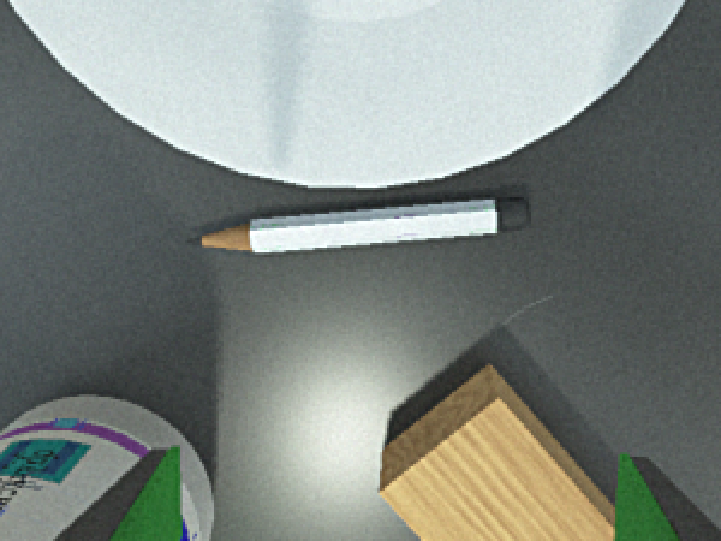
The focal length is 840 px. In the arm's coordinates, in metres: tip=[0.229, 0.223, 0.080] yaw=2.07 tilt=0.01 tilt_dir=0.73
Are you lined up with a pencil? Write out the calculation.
Pencil: pixel (373, 227)
Where the gripper would land: (403, 304)
Error right in the picture ≈ -0.008 m
Error up in the picture ≈ 0.021 m
Picture right, in the arm's axes = (cos(yaw), sin(yaw)) = (cos(2.07), sin(2.07)) = (-0.479, 0.878)
Picture up, in the arm's axes = (-sin(yaw), cos(yaw)) = (-0.878, -0.479)
Move = error right × picture right + error up × picture up = -0.008 × (-0.479, 0.878) + 0.021 × (-0.878, -0.479) = (-0.015, -0.017) m
New position = tip + move = (0.229, 0.223) + (-0.015, -0.017) = (0.214, 0.206) m
Distance to move = √((-0.015)² + (-0.017)²) = 0.023 m
Lined up (within 0.02 m)? 0.023 ≥ 0.02, so no
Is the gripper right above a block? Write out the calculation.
Block: pixel (510, 520)
Where the gripper would land: (403, 304)
Error right in the picture ≈ 0.027 m
Error up in the picture ≈ -0.047 m
Picture right, in the arm's axes = (cos(yaw), sin(yaw)) = (cos(2.07), sin(2.07)) = (-0.479, 0.878)
Picture up, in the arm's axes = (-sin(yaw), cos(yaw)) = (-0.878, -0.479)
Move = error right × picture right + error up × picture up = 0.027 × (-0.479, 0.878) + (-0.047) × (-0.878, -0.479) = (0.028, 0.046) m
New position = tip + move = (0.229, 0.223) + (0.028, 0.046) = (0.257, 0.269) m
Distance to move = √(0.028² + 0.046²) = 0.054 m
Lined up (within 0.02 m)? 0.054 ≥ 0.02, so no
